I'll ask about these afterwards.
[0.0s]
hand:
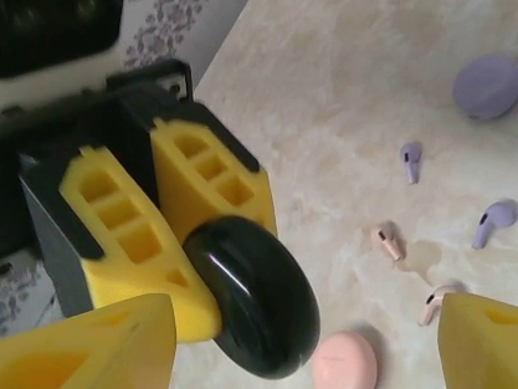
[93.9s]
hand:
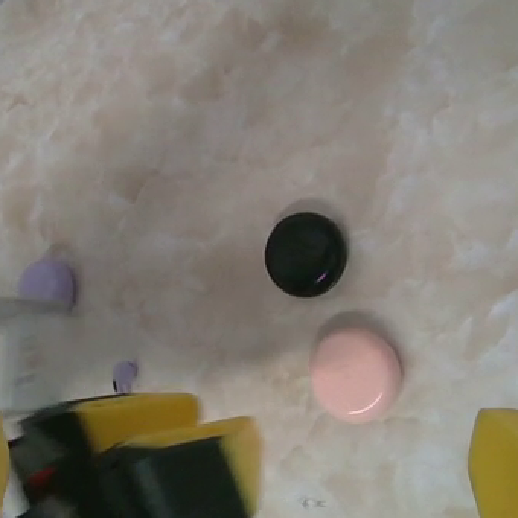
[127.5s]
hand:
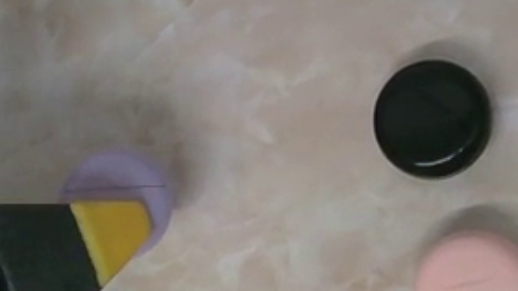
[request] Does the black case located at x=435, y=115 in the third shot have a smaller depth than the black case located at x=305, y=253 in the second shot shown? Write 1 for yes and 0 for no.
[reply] 1
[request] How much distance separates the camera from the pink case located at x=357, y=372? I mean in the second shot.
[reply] approx. 31.1 cm
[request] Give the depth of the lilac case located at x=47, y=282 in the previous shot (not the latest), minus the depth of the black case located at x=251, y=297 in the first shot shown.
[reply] 32.2 cm
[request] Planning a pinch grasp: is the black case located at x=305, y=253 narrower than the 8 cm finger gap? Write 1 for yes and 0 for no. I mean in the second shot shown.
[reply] 1
